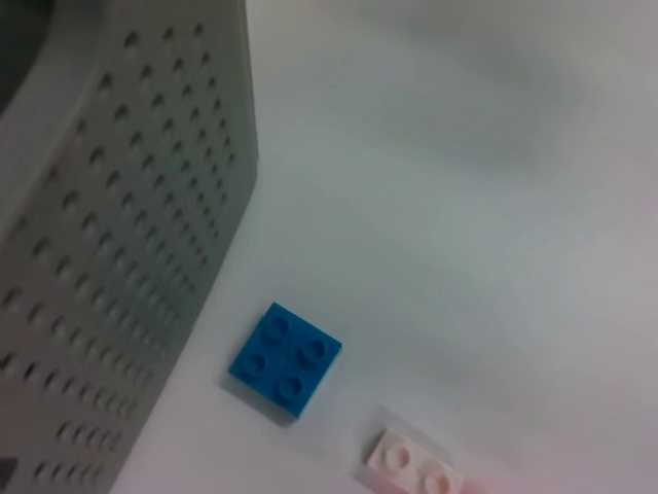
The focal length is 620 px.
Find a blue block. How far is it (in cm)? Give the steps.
Location: (285, 360)
Endpoints: (262, 395), (308, 322)
Span in pixels = √((308 − 262)² + (395 − 322)²) = 86 px
Real span ≈ 3.1 cm
Distance from the camera = focal length × real span / span in pixels = 620 × 3.1 / 86 = 22.3 cm
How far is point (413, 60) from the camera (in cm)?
28.4
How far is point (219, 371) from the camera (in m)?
0.238
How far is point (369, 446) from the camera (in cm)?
23.0
